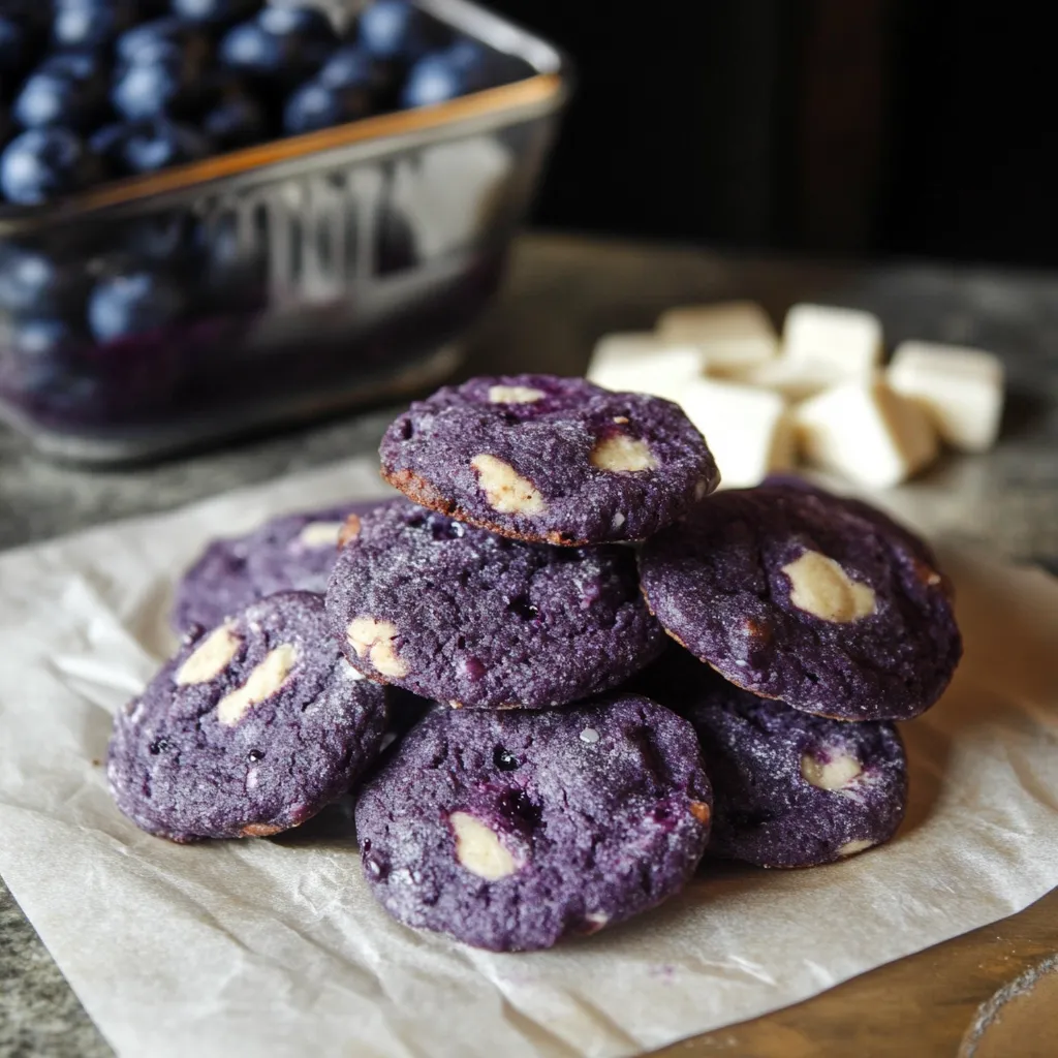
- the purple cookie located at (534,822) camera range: 0.340 metres
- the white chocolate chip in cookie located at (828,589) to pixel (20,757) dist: 0.148 metres
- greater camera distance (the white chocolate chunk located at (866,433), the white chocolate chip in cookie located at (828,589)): The white chocolate chunk
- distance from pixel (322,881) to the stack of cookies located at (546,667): 0.054 metres
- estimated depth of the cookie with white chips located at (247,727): 0.357 metres
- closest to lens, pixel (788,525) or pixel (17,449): Pixel (788,525)
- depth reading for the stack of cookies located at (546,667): 0.341 metres
